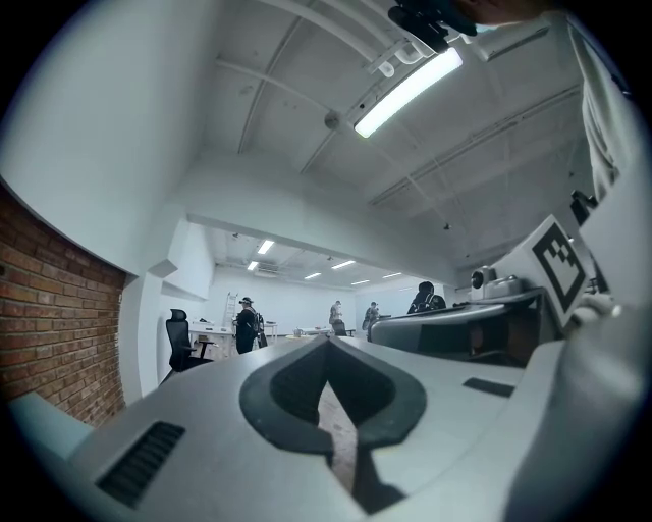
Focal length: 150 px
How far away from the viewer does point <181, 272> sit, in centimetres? 186.6
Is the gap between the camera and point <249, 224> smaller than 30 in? No
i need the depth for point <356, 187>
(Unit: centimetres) 266.4
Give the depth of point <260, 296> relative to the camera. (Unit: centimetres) 568.1
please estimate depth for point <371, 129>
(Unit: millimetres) 1222
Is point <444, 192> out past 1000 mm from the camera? Yes
